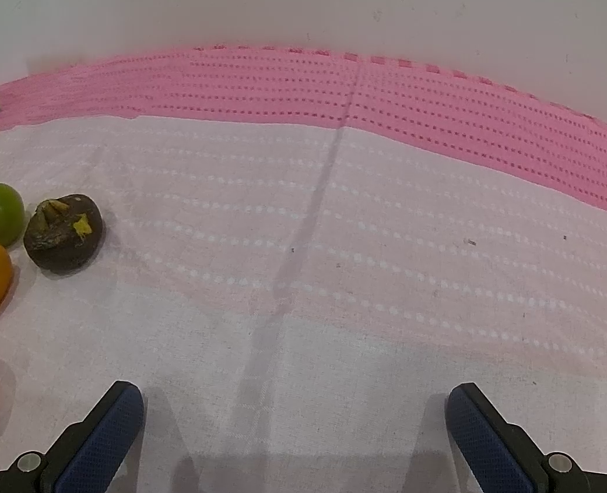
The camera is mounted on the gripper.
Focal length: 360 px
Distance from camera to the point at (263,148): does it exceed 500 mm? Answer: No.
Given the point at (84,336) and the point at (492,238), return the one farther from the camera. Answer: The point at (492,238).
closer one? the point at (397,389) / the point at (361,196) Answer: The point at (397,389).
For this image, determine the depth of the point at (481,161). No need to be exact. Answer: Around 205 mm.
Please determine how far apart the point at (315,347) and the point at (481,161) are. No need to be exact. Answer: Around 165 mm.
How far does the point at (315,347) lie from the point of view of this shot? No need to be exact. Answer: Around 122 mm.
